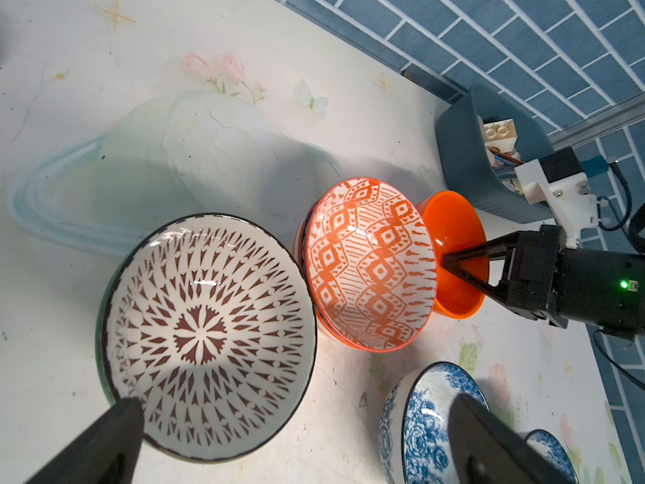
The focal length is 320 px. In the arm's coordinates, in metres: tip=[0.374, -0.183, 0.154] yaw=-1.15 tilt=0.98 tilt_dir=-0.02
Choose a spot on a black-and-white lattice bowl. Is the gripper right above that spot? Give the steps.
Black-and-white lattice bowl: pixel (209, 334)
Where the gripper would land: (188, 379)
Offset right in the picture: about 0.012 m
Offset up in the picture: about 0.024 m
Picture right, in the arm's axes = (cos(yaw), sin(yaw)) = (cos(-1.15), sin(-1.15)) = (0.408, -0.913)
Picture up, in the arm's axes = (-sin(yaw), cos(yaw)) = (0.913, 0.408)
Move = offset right * picture right + offset up * picture up = 0.012 * (0.408, -0.913) + 0.024 * (0.913, 0.408) = (0.027, -0.001) m
Goal = tip + move = (0.374, -0.183) + (0.027, -0.001) = (0.401, -0.184) m
Length of the move = sqrt(0.027^2 + (-0.001)^2) = 0.027 m
Lined up (within 0.02 m)? 0.027 >= 0.02, so no
